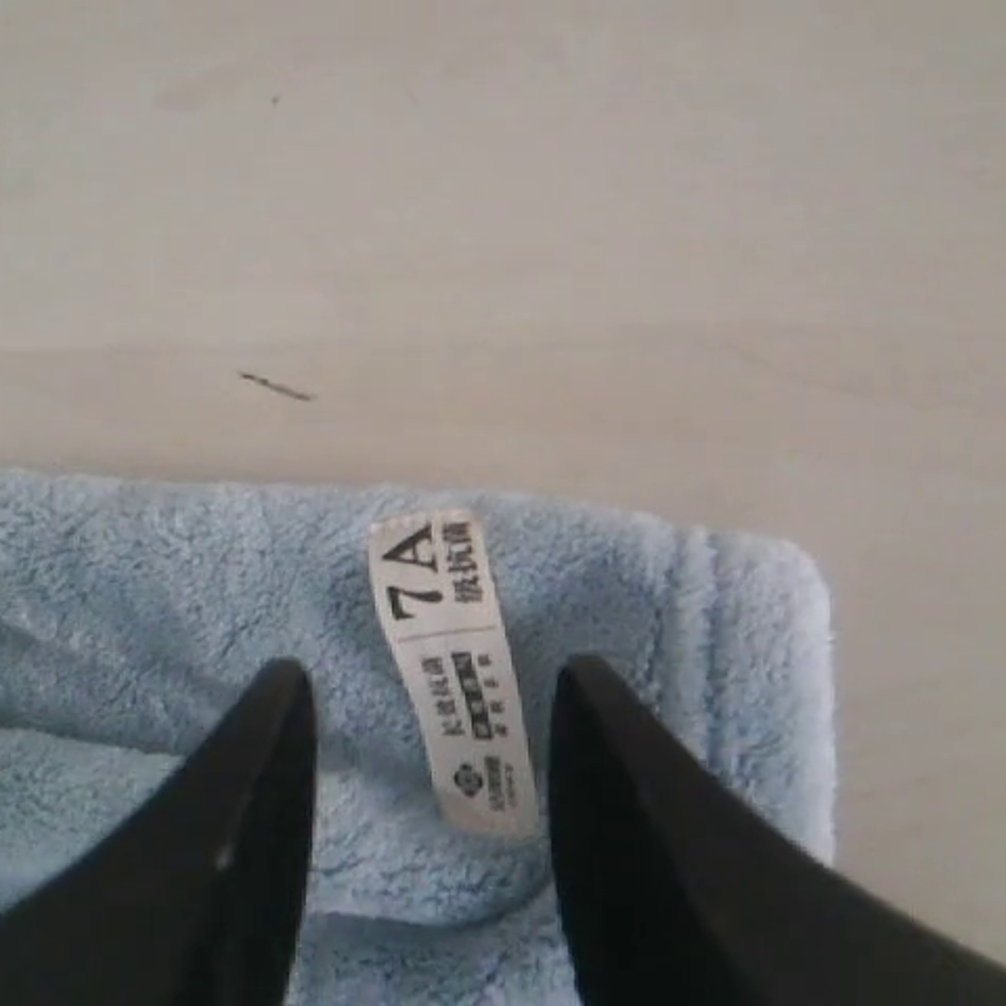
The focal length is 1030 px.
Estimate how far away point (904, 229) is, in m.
0.180
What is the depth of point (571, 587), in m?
0.169
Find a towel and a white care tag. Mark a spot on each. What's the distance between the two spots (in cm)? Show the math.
Towel: at (3, 648), depth ≈ 21.8 cm
White care tag: at (434, 598), depth ≈ 17.4 cm
Offset across the image ≈ 9.2 cm
Depth offset = 21.8 − 17.4 = 4.4 cm
Distance = √(offset across the image² + depth offset²) = √(9.2² + 4.4²) = 10.2 cm
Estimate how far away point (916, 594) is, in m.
0.173
